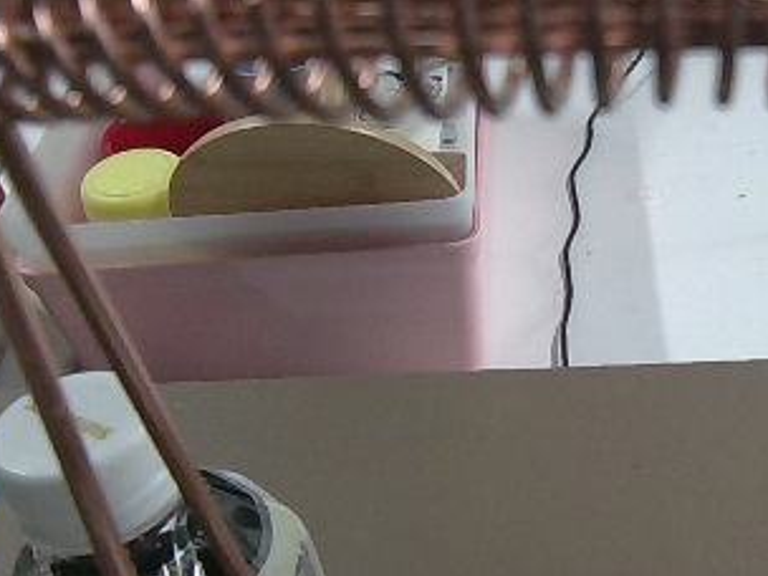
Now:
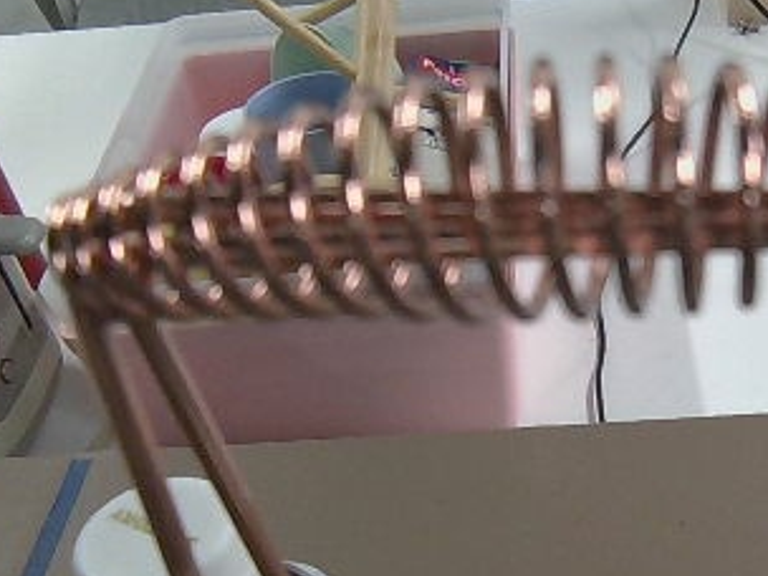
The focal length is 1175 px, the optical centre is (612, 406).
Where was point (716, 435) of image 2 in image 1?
[674, 381]
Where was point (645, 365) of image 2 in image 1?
[611, 316]
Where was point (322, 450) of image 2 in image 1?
[278, 389]
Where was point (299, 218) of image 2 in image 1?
[141, 6]
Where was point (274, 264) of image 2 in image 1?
[115, 55]
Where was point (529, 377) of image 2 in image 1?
[494, 326]
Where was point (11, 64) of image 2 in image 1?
out of view
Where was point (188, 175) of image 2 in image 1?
out of view
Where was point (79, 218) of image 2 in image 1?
out of view
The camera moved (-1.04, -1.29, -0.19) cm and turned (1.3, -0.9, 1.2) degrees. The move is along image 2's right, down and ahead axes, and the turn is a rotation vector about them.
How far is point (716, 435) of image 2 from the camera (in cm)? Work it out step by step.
Same point in image 1: (674, 381)
Lens distortion: small
Corrected for the turn = (674, 381) rotated by (-1.3, 0.9, -1.2) degrees = (692, 406)
Shift in y = 406 - 435 = -29 px
Pixels from centre = 406 - 406 = 0 px
Depth = (focal length * move down - pixels from centre * move ahead) / shift = (1175 * (-1.29) - 0 * (-0.19)) / (-29) = (-1515.75 - 0) / (-29) = -1515.75 / (-29) = 52.3 cm
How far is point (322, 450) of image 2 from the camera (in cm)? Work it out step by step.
Same point in image 1: (278, 389)
Lens distortion: small
Corrected for the turn = (278, 389) rotated by (-1.3, 0.9, -1.2) degrees = (298, 422)
Shift in y = 422 - 450 = -28 px
Pixels from centre = 422 - 406 = 16 px
Depth = (focal length * move down - pixels from centre * move ahead) / shift = (1175 * (-1.29) - 16 * (-0.19)) / (-28) = (-1515.75 - (-3.04)) / (-28) = -1512.71 / (-28) = 54.0 cm
